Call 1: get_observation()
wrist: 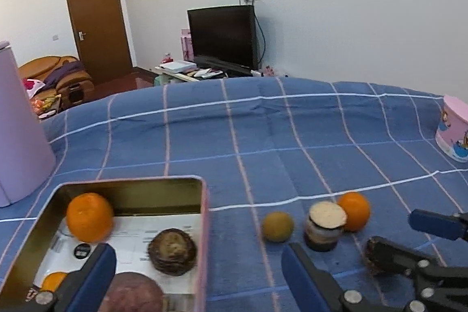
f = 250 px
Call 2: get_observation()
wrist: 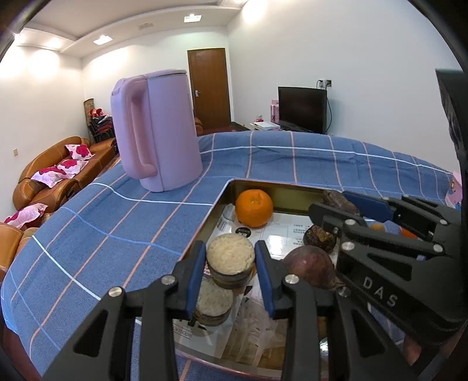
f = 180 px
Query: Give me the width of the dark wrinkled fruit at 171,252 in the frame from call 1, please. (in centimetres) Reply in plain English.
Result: The real-world width of the dark wrinkled fruit at 171,252 in the frame from call 1 is close to 3.7 centimetres.
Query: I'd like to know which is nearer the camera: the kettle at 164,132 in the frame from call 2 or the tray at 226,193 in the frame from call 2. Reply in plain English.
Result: Depth-wise, of the kettle at 164,132 in the frame from call 2 and the tray at 226,193 in the frame from call 2, the nearer is the tray.
